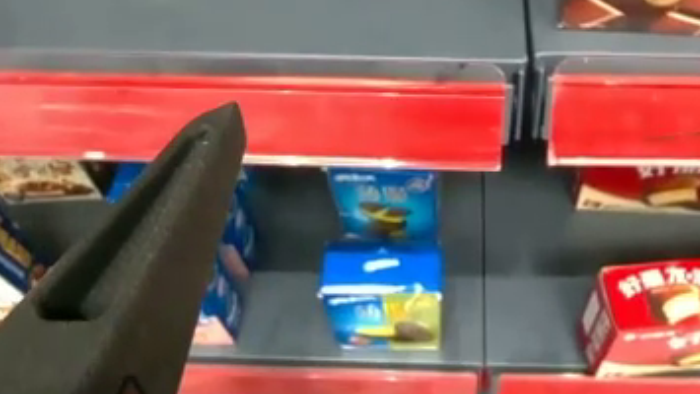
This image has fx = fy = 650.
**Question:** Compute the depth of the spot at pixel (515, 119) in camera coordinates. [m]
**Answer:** It's about 0.280 meters away.

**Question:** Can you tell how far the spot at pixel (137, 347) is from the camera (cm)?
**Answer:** 8.6 centimeters.

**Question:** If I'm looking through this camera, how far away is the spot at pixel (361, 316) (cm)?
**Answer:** Looks like 55.0 centimeters.

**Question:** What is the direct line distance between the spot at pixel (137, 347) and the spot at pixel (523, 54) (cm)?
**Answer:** My estimate is 22.8 centimeters.

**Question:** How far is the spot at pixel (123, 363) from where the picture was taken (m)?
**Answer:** The depth is 0.083 meters.

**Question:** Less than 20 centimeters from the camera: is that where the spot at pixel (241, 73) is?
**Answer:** No

